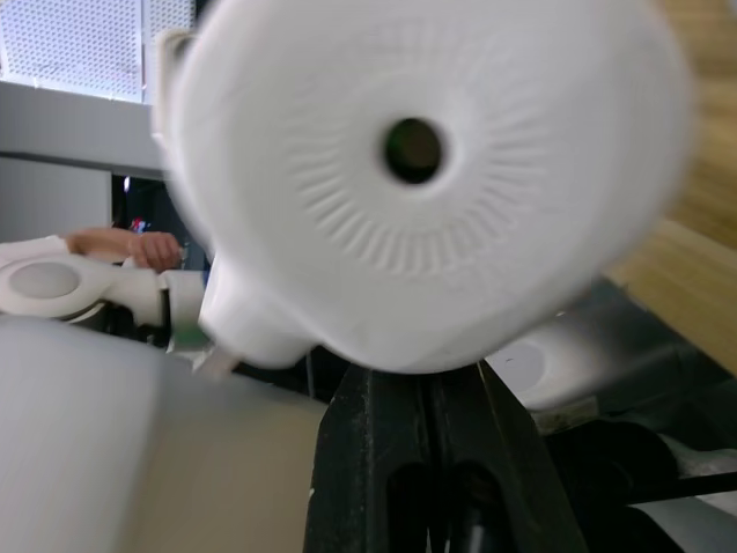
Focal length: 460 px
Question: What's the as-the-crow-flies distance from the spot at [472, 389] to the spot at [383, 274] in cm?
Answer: 2.2

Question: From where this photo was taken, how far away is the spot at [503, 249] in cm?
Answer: 6.1

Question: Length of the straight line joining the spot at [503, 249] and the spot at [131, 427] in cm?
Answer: 21.2

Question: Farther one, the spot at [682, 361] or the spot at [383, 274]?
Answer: spot at [682, 361]

